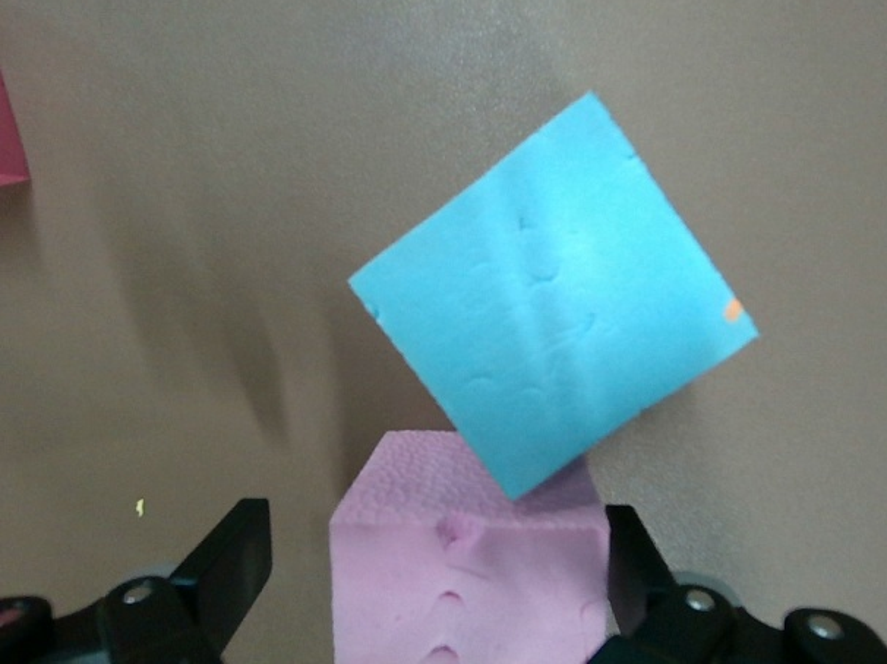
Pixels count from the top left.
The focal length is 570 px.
I'd like to know the vertical offset, gripper frame, from my fingers' line to the light blue block seen at (554, 302).
(a) up 3 in
(b) down 3 in
Answer: a
Is the separation between the pink block seen at (450, 572) and the tool tip below 3.1 in?
(a) No
(b) Yes
Answer: b
Which way to the light blue block seen at (554, 302) from the tool tip, left or right?
(a) right
(b) left
Answer: a
